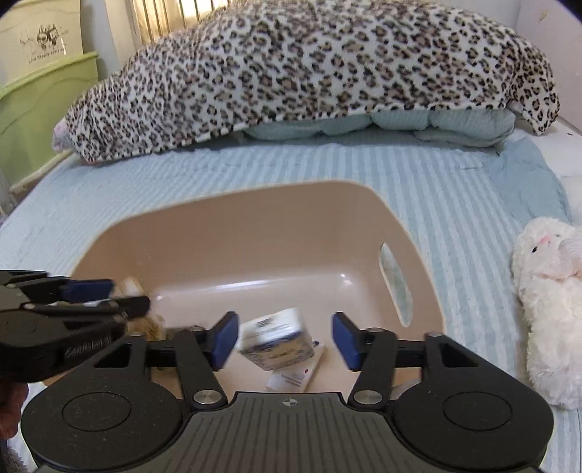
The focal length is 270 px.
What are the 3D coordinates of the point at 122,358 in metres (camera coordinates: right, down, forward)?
(-0.056, 0.035, 0.075)

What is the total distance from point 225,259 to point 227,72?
1.406ft

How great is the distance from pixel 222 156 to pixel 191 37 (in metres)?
0.361

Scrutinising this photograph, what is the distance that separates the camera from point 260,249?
29.3cm

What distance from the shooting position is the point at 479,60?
0.333 meters

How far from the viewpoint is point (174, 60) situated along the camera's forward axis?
500 millimetres

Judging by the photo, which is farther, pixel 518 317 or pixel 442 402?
pixel 518 317

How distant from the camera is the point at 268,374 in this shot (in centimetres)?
23.4

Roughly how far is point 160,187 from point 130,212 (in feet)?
0.299

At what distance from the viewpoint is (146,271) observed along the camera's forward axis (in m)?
0.299

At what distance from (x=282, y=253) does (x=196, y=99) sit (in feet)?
1.513

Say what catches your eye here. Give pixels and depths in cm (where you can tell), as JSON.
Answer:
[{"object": "beige plastic bin", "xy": [232, 236], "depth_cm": 28.2}, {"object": "leopard-print pillow", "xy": [309, 66], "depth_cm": 43.7}, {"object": "green storage box", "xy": [43, 109]}, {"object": "white printed box", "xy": [276, 339], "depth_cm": 12.0}, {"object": "pale green pillow", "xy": [437, 123], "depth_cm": 50.1}, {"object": "flat white packet", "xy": [294, 374], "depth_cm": 21.1}]

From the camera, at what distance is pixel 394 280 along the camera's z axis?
208mm

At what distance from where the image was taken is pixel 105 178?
610mm

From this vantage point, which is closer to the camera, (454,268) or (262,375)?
(262,375)

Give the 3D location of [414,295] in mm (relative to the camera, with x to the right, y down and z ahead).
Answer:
(82, 25, 164)

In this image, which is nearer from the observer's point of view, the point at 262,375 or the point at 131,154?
the point at 262,375

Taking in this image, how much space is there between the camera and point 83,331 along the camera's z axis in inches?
3.83
